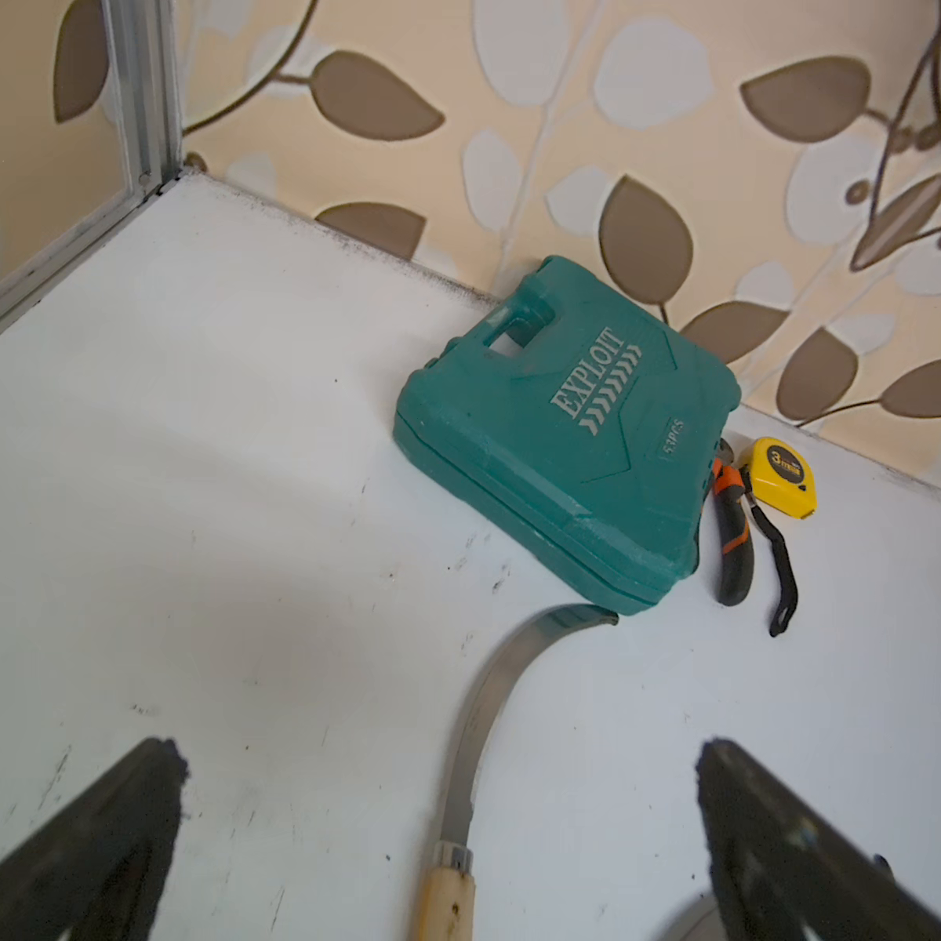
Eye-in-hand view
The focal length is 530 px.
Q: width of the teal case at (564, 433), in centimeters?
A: 17.9 cm
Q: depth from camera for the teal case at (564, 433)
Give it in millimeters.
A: 320 mm
